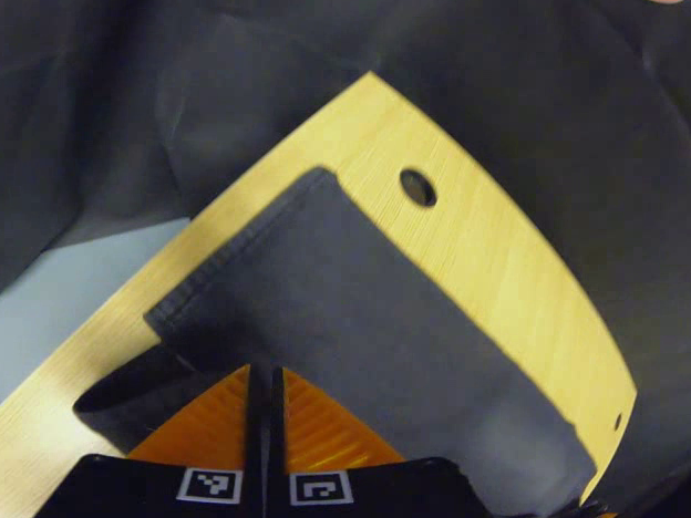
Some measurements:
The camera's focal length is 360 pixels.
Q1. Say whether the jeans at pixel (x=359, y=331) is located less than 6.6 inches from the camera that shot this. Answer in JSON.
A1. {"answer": false}

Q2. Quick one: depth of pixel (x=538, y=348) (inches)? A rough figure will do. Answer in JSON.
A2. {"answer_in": 17}

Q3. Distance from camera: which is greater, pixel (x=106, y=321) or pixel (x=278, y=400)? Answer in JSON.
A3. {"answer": "pixel (x=106, y=321)"}

